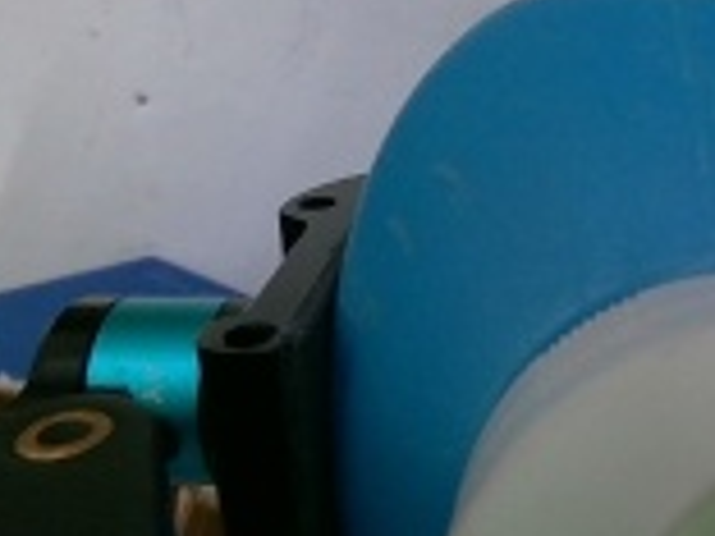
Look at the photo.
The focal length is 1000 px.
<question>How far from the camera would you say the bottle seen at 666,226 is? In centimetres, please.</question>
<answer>around 7.6 centimetres</answer>
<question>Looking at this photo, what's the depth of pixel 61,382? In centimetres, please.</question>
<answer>around 9.3 centimetres</answer>
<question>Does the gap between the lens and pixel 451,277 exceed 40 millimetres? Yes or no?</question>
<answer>yes</answer>
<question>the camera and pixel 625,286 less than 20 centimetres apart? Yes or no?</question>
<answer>yes</answer>
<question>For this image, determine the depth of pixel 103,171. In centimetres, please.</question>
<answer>around 42.9 centimetres</answer>
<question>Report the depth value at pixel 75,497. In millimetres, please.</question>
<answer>around 73 millimetres</answer>
